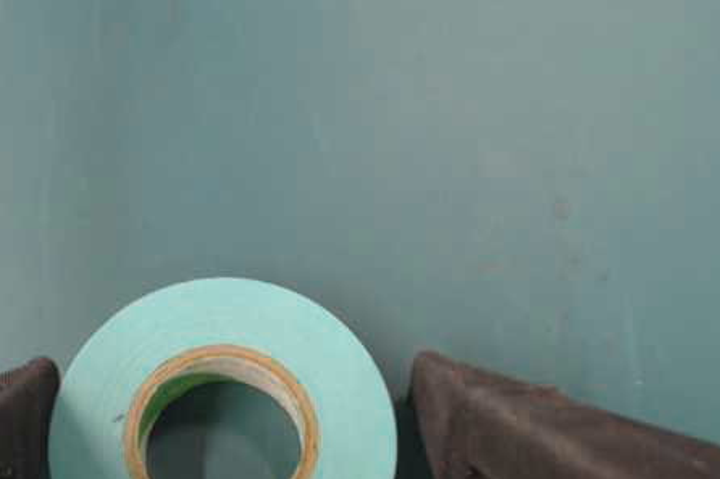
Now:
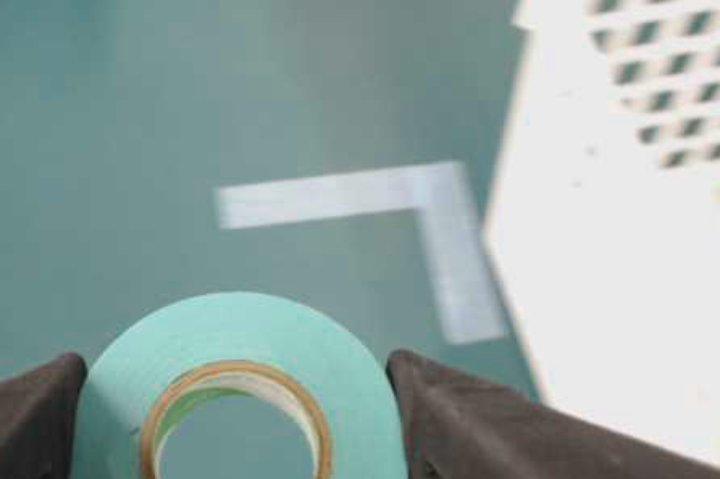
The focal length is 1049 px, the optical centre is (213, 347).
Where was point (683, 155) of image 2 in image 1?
out of view
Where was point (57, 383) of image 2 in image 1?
on the gripper
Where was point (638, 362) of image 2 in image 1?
out of view
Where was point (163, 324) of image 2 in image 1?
moved
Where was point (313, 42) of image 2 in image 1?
out of view
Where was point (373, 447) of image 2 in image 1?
moved
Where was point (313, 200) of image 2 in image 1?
out of view
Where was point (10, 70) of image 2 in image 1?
out of view
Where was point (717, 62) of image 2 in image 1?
out of view
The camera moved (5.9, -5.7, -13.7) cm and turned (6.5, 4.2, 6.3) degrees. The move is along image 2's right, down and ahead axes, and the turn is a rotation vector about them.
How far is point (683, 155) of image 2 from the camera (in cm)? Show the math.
Same point in image 1: out of view, so can't triangulate
Depth ≈ 34.9 cm
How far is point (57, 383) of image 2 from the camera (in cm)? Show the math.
Same point in image 1: it moves with the camera, so can't triangulate
Depth ≈ 13.7 cm
